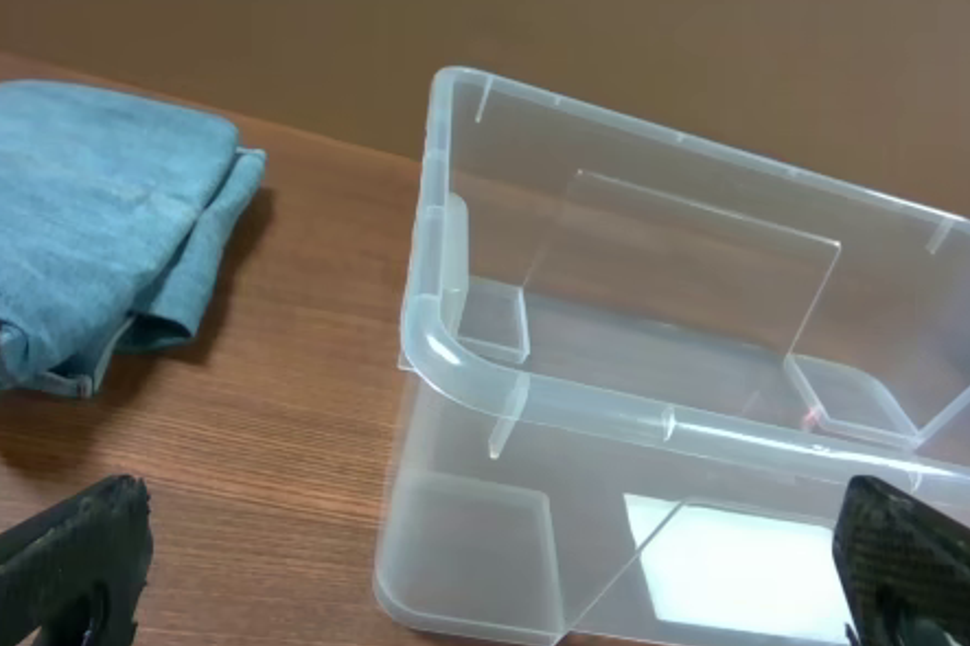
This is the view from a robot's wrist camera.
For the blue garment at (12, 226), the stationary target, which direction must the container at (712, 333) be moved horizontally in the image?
left
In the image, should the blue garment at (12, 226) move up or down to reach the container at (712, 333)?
down
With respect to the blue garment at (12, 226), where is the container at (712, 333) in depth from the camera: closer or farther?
farther
